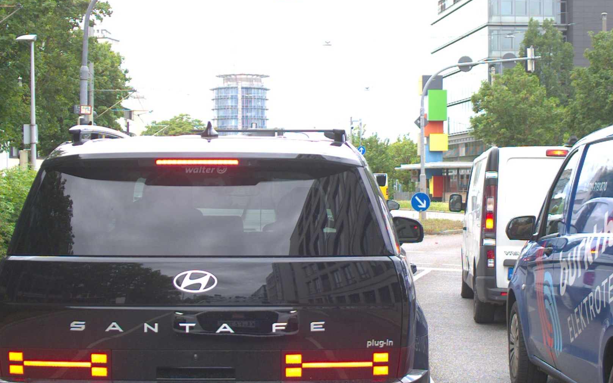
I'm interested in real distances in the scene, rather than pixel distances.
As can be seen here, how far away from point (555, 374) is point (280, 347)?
13.9ft

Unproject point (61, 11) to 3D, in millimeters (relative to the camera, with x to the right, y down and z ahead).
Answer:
(-8912, -6510, 47252)

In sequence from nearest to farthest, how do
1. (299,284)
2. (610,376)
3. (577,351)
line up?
(299,284) < (610,376) < (577,351)

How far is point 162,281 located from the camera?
4.85 meters

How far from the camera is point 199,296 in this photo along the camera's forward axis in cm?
503

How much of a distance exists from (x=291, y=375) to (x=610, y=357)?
2.56 metres

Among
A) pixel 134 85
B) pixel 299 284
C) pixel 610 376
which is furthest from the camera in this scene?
pixel 134 85

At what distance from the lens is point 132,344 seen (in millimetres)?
4941

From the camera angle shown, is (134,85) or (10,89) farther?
(134,85)

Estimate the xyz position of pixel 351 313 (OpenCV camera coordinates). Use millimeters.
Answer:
(171, 462, 4939)

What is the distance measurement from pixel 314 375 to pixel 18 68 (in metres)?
45.1

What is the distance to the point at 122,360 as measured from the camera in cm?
494

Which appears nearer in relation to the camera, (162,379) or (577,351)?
(162,379)

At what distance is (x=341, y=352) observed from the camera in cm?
494

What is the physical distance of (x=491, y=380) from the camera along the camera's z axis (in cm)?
1028

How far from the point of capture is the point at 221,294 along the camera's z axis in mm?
4755

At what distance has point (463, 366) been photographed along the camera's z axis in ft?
35.5

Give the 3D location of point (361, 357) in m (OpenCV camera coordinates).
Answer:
(0.21, 0.63, 4.92)

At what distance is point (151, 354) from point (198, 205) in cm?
251

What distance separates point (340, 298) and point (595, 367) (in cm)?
282

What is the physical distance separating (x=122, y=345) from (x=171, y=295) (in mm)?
342

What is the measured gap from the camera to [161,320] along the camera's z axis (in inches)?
193

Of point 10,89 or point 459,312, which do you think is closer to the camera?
point 459,312
